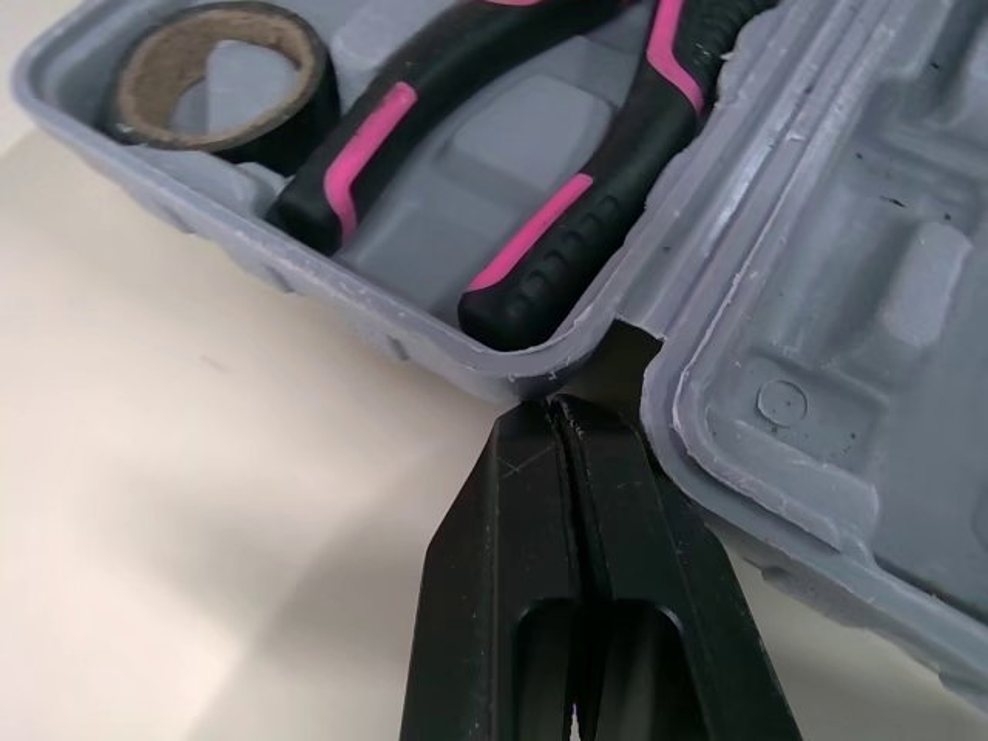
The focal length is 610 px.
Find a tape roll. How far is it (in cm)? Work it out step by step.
Pixel: (165, 60)
Endpoints: (125, 59), (339, 101)
Size in the image = sqrt((339 - 125)**2 + (101 - 59)**2) = 218 px
Actual size ~ 4.5 cm
Distance from the camera = focal length * actual size / size in the image = 610 * 4.5 / 218 = 12.6 cm
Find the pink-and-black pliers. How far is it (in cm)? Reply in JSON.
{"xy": [513, 307], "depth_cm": 9.2}
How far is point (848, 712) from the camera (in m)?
0.079
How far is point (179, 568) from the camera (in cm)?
9.2
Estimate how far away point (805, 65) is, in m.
0.107
